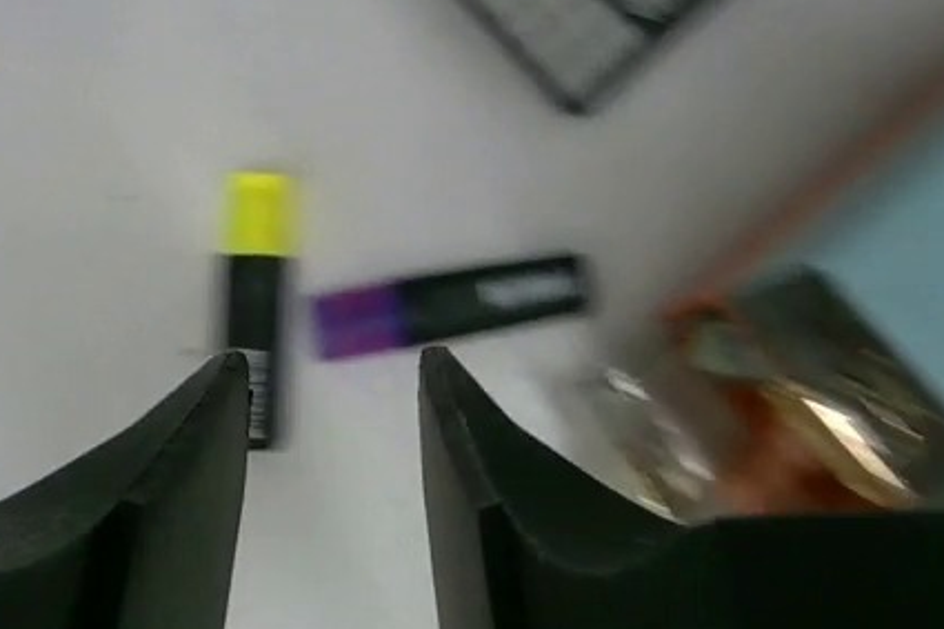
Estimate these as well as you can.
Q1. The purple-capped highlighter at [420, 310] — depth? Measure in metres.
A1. About 0.320 metres

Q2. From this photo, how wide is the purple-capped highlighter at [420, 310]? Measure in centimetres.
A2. About 2.4 centimetres

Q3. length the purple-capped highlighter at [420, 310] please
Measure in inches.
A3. About 4.0 inches

